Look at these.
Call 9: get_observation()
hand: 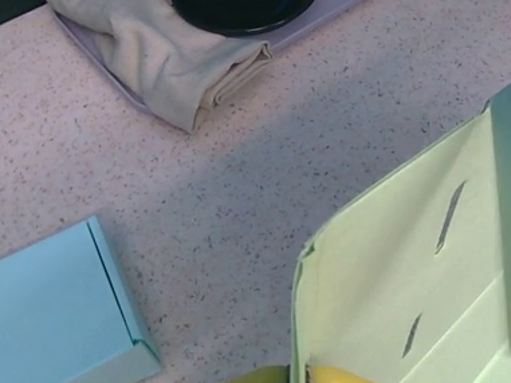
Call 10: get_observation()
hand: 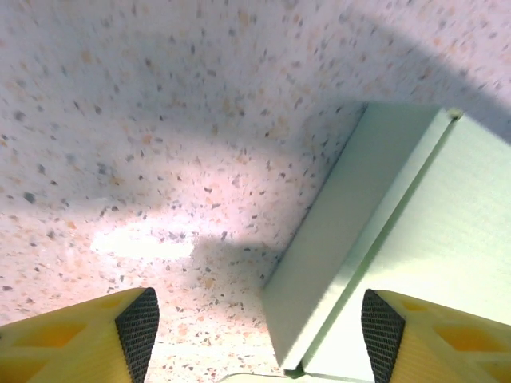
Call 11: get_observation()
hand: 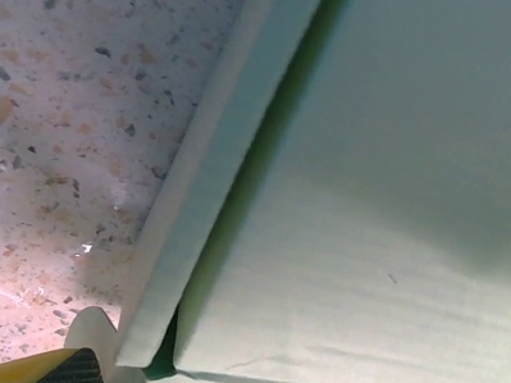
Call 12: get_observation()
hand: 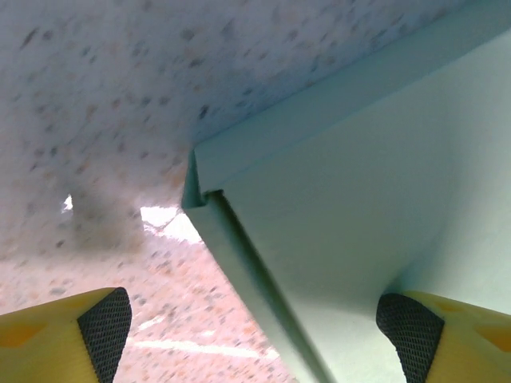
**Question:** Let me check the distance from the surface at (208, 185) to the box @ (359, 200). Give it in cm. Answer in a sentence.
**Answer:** I'd say 3.9 centimetres.

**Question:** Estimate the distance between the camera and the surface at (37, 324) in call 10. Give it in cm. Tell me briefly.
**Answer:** 6.8 centimetres, roughly.

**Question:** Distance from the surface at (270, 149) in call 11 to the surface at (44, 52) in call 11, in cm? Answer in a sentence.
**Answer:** I get 5.3 centimetres.

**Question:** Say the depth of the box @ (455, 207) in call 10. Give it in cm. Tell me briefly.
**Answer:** Approximately 10.4 centimetres.

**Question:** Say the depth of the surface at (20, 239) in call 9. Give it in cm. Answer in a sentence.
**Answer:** It's about 41.1 centimetres away.

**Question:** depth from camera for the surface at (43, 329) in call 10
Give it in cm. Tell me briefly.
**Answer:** About 6.8 centimetres.

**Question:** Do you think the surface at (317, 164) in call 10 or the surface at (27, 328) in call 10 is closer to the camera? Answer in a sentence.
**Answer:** The surface at (27, 328) in call 10 is the nearer one.

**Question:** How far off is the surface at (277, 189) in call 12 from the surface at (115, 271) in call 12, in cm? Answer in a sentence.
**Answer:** It's about 7.3 centimetres.

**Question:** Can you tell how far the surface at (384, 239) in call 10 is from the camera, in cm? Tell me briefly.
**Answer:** About 10.3 centimetres from the camera.

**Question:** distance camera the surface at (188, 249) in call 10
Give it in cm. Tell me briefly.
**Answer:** About 13.1 centimetres from the camera.

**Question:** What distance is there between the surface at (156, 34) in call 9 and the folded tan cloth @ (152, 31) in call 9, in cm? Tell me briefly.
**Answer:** Just about 0.5 centimetres.

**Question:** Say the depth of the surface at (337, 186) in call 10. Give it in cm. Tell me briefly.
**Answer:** 12.5 centimetres from the camera.

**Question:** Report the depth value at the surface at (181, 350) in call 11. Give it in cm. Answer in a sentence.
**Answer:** I'd estimate 8.6 centimetres.

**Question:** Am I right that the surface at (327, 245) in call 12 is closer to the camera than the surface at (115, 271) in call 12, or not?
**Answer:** Yep

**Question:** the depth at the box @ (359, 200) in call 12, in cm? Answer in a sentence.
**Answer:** I'd say 8.0 centimetres.

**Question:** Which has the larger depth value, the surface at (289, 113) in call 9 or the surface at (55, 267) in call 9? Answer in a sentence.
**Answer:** That would be the surface at (289, 113) in call 9.

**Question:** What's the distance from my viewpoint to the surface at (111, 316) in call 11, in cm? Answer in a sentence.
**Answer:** It's about 13.1 centimetres away.

